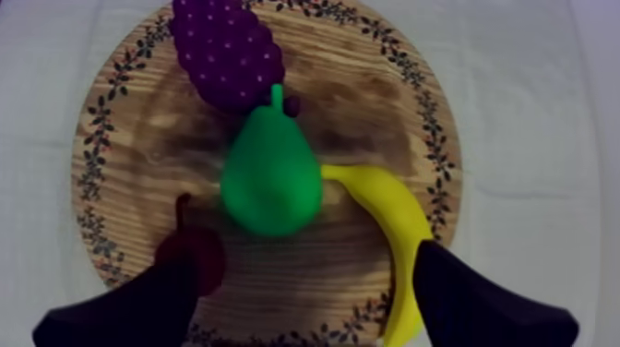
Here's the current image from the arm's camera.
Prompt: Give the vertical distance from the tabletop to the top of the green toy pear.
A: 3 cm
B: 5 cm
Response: B

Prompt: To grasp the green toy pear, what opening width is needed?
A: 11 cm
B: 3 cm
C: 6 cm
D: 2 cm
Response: C

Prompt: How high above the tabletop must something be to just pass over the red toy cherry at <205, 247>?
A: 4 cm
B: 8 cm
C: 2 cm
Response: A

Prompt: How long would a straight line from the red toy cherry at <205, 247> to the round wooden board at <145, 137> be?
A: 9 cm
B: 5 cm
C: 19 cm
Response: A

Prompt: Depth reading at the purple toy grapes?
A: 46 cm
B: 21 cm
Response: B

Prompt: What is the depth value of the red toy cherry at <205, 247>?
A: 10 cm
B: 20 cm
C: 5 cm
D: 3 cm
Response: B

